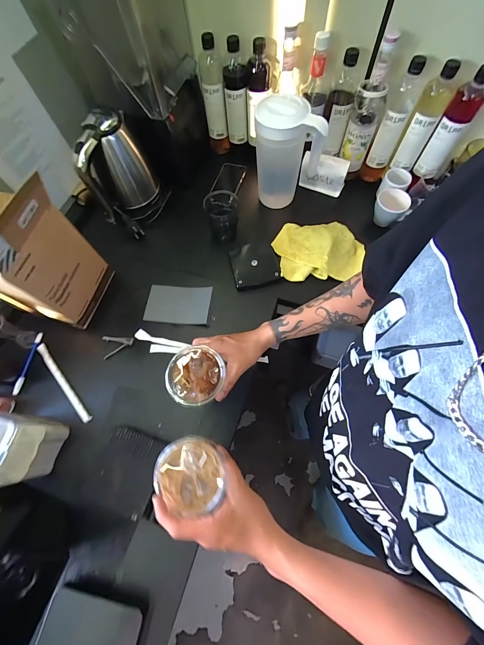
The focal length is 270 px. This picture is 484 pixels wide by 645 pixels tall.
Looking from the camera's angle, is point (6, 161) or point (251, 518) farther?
point (6, 161)

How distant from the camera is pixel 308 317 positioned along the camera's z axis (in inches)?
18.53

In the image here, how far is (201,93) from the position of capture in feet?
2.41

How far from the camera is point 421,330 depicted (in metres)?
0.24

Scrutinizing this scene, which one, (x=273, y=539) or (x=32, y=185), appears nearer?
(x=273, y=539)

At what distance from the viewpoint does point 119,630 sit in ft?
1.47

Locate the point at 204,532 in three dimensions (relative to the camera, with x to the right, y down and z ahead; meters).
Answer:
(-0.046, 0.259, 0.335)

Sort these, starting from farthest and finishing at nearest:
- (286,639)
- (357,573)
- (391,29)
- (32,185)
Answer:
(286,639)
(391,29)
(32,185)
(357,573)

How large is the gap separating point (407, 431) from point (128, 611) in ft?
1.82

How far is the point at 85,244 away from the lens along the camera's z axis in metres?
0.60

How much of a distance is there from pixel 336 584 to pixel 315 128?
0.77m

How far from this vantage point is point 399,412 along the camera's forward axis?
258 millimetres

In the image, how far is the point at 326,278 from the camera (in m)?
0.69

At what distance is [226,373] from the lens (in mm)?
466

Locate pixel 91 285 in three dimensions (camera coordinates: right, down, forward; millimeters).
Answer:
(-352, -87, 635)

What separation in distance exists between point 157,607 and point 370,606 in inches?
15.63

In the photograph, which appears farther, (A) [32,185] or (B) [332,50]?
(B) [332,50]

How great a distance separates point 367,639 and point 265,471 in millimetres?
1150

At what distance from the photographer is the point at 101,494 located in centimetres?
51.3

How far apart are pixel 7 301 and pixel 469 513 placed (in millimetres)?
800

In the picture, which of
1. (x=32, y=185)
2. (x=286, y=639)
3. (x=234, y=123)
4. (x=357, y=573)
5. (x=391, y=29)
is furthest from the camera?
(x=286, y=639)

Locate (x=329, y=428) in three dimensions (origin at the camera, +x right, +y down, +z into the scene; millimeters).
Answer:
(145, 174, 449)

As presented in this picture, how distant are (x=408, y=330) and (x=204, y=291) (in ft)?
1.65
